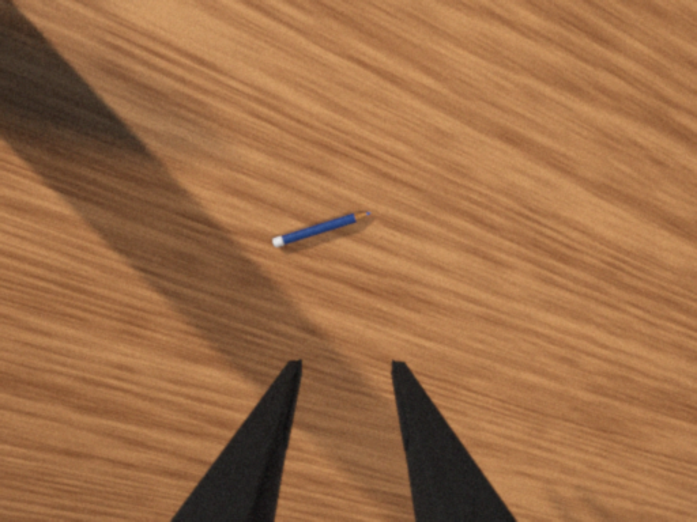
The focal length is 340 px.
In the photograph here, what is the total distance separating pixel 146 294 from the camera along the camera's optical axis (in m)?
0.312

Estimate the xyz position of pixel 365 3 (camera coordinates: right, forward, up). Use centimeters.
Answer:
(1.2, 24.2, 18.1)

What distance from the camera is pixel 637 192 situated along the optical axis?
305 mm

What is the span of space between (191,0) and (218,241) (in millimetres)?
173

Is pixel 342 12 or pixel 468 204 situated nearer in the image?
pixel 342 12

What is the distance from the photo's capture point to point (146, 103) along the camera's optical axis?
0.841 ft

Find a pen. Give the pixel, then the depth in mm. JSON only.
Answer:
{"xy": [317, 229], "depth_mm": 291}

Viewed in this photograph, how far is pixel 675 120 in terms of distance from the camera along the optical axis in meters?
0.284

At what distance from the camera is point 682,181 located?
30.4 cm

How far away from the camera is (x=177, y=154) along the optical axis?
0.270 m

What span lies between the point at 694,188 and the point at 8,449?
2.374ft

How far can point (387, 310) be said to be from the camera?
334mm

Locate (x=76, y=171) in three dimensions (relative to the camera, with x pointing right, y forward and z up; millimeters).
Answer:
(-213, 271, 70)

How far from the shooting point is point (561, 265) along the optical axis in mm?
327

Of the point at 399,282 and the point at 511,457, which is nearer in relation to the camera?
the point at 399,282

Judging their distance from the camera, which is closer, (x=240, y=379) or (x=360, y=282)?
(x=360, y=282)

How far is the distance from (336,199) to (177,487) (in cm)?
38.7

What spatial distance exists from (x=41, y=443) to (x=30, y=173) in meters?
0.292
